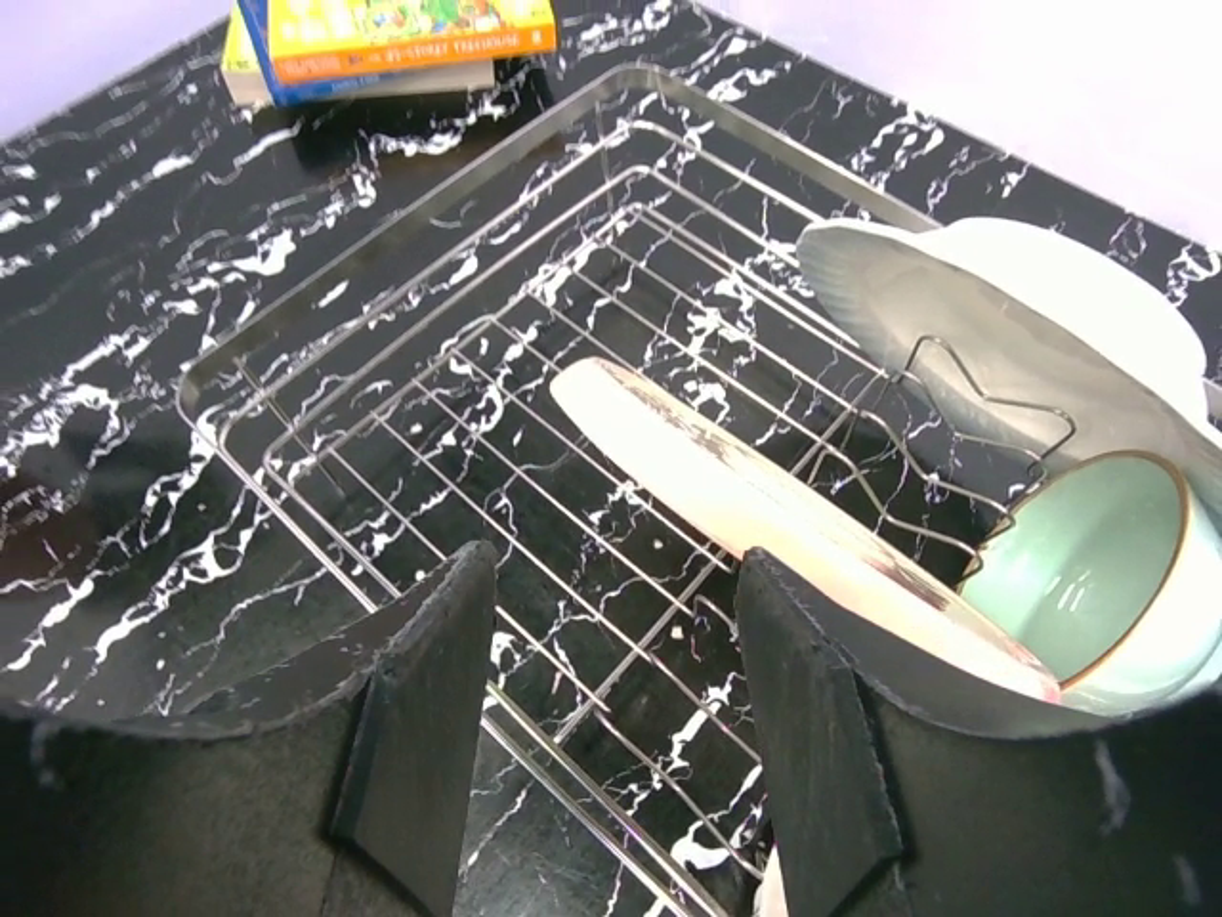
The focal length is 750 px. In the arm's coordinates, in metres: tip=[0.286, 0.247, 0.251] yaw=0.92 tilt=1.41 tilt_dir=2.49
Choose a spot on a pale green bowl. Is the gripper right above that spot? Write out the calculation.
Pale green bowl: pixel (1098, 564)
Where the gripper would land: (616, 764)
Offset right in the image ≈ 0.204 m
Offset up in the image ≈ 0.065 m
Image right, in the arm's axes = (cos(yaw), sin(yaw)) = (cos(0.92), sin(0.92)) = (0.606, 0.796)
Image up, in the arm's axes = (-sin(yaw), cos(yaw)) = (-0.796, 0.606)
Move = offset right × image right + offset up × image up = 0.204 × (0.606, 0.796) + 0.065 × (-0.796, 0.606) = (0.072, 0.202) m
Goal = tip + move = (0.286, 0.247) + (0.072, 0.202) = (0.358, 0.449) m
Length of the move = √(0.072² + 0.202²) = 0.214 m
Lined up (within 0.02 m)? 0.214 ≥ 0.02, so no
